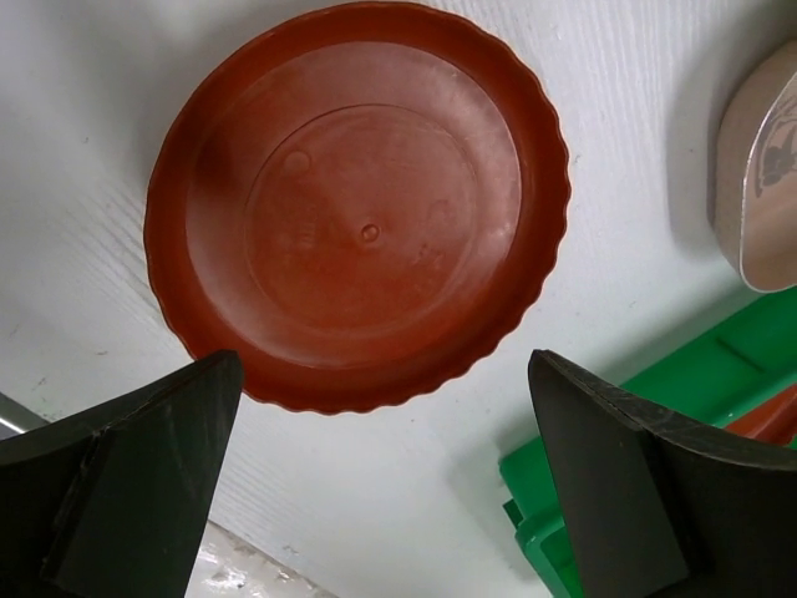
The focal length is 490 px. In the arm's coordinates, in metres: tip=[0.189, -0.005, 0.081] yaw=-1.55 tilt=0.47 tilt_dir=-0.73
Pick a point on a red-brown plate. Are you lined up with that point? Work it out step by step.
Red-brown plate: pixel (358, 198)
Spot straight below the gripper: (332, 259)
Error right in the picture ≈ 0.013 m
Error up in the picture ≈ 0.026 m
Picture right, in the arm's axes = (cos(yaw), sin(yaw)) = (cos(-1.55), sin(-1.55)) = (0.021, -1.000)
Picture up, in the arm's axes = (-sin(yaw), cos(yaw)) = (1.000, 0.021)
Move = error right * picture right + error up * picture up = 0.013 * (0.021, -1.000) + 0.026 * (1.000, 0.021) = (0.026, -0.012) m
Target = tip + move = (0.189, -0.005) + (0.026, -0.012) = (0.215, -0.017) m
Distance to move = sqrt(0.026^2 + (-0.012)^2) = 0.029 m
Lined up (within 0.02 m)? 0.029 >= 0.02, so no
